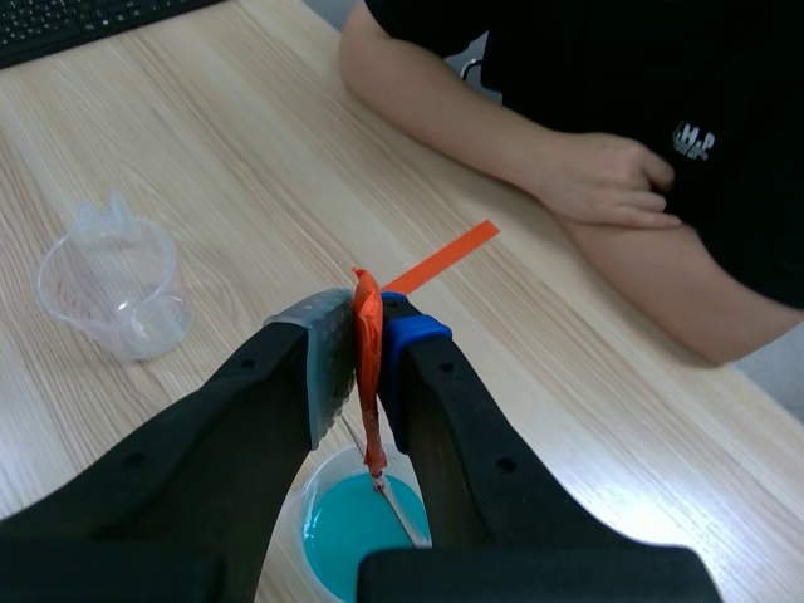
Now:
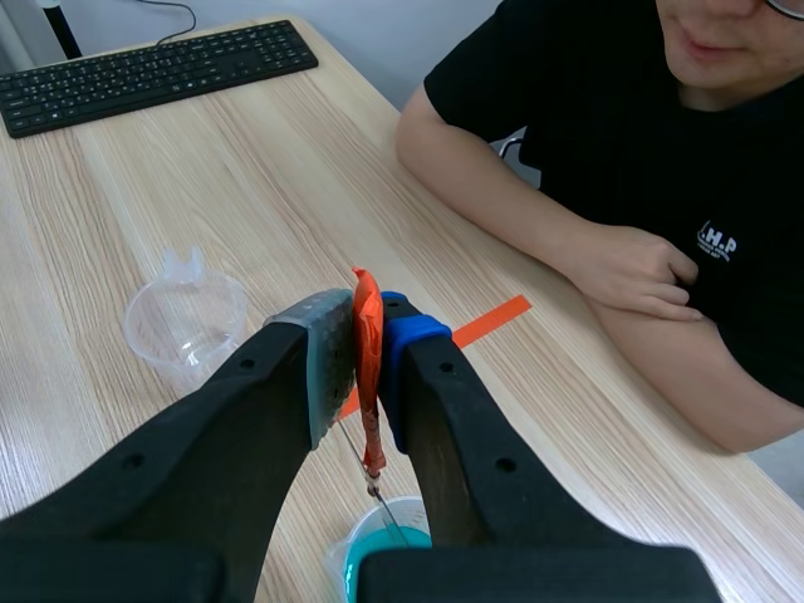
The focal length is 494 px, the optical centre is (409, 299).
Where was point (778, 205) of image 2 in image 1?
[758, 86]
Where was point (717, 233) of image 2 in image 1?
[694, 129]
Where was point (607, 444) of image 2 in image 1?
[587, 368]
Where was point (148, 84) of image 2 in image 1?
[57, 25]
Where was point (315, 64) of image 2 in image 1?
out of view
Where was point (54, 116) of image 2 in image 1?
out of view
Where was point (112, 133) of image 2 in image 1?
[20, 83]
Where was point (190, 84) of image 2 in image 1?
[105, 22]
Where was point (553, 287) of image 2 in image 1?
[521, 209]
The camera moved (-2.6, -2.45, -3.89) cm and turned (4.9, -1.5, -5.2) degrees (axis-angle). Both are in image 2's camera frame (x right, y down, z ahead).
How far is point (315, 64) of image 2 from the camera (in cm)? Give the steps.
In image 1: out of view, so can't triangulate
Estimated depth: about 74.7 cm
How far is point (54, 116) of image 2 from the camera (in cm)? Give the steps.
In image 1: out of view, so can't triangulate
Estimated depth: about 61.7 cm
